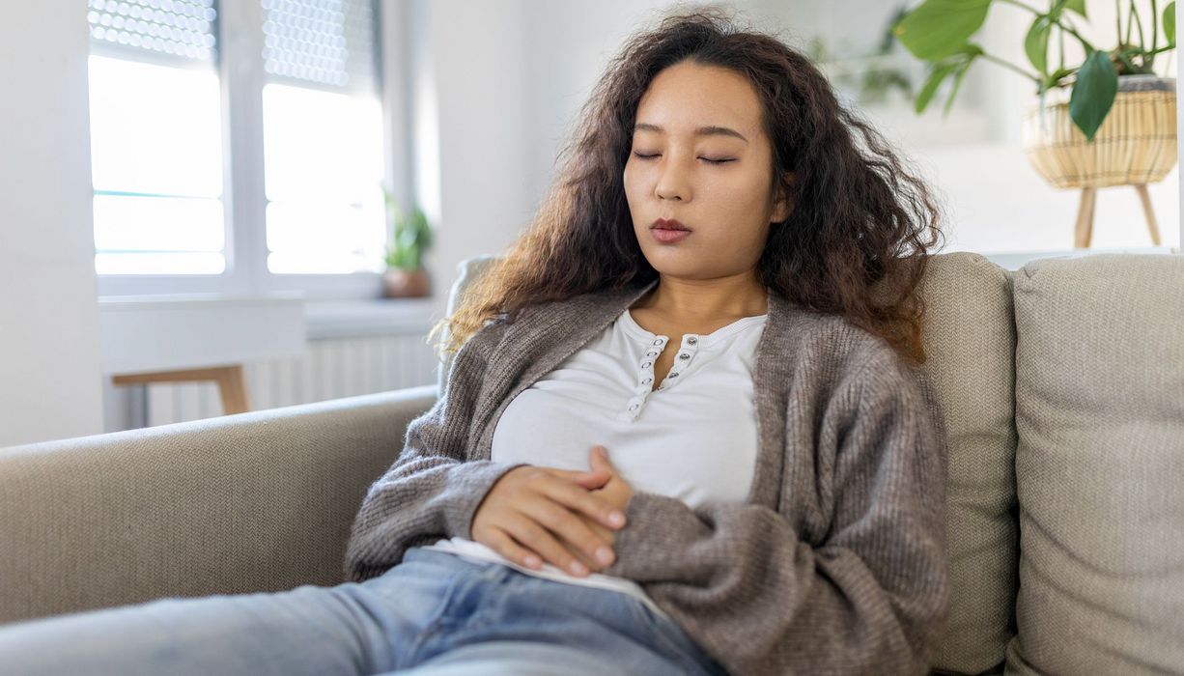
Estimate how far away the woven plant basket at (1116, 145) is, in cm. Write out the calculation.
Edge pixels: (1025, 132), (1177, 132)
Physical size: about 25.0 cm
Size in pixels = 1177 - 1025 = 152 px
Focal length: about 1020 px
Distance from the camera = focal length * physical size / size in pixels = 1020 * 25.0 / 152 = 167.8 cm
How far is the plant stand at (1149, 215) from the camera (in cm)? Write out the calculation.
Edge pixels: (1074, 226), (1159, 226)
Physical size: about 15.1 cm
Size in pixels = 1159 - 1074 = 85 px
Distance from the camera = focal length * physical size / size in pixels = 1020 * 15.1 / 85 = 181.2 cm
